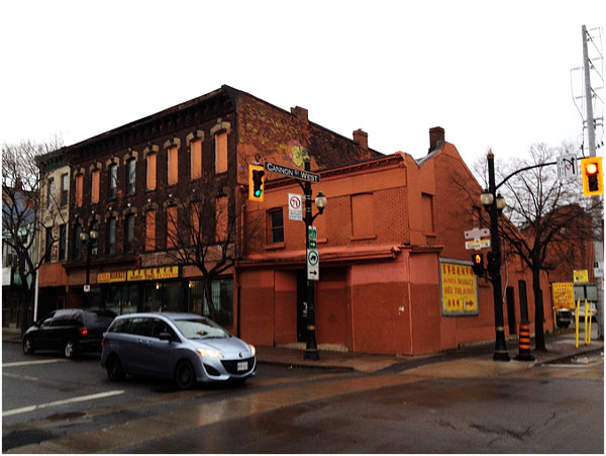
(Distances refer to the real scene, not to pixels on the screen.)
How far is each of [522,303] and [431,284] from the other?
9918 millimetres

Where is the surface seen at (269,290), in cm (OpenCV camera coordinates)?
(-142, 262, 2275)

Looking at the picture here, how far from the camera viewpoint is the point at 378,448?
6.81m

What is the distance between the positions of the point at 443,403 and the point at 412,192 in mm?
10999

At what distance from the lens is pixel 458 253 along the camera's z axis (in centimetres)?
2202

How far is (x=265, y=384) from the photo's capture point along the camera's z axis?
1271 cm

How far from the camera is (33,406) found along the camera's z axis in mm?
10711

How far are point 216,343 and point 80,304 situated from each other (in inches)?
953

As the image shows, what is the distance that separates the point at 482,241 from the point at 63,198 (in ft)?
91.3

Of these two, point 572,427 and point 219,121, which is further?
point 219,121

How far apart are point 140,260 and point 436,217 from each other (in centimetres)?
1607

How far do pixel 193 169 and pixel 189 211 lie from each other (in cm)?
417

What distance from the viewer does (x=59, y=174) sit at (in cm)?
3547

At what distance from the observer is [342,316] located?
21.0 metres

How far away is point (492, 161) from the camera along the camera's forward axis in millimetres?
17234

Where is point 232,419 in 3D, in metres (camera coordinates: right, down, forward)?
(-1.14, 3.11, 8.86)

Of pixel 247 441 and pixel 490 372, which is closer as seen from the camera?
pixel 247 441

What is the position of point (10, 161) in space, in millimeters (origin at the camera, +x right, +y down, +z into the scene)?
(-14121, -3219, 26234)

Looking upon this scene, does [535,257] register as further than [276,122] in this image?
No

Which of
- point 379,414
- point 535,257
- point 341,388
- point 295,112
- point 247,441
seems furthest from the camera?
point 295,112

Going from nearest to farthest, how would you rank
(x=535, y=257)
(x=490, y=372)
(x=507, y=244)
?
(x=490, y=372)
(x=535, y=257)
(x=507, y=244)

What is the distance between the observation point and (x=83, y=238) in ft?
89.9

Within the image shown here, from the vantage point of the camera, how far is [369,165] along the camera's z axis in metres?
20.4
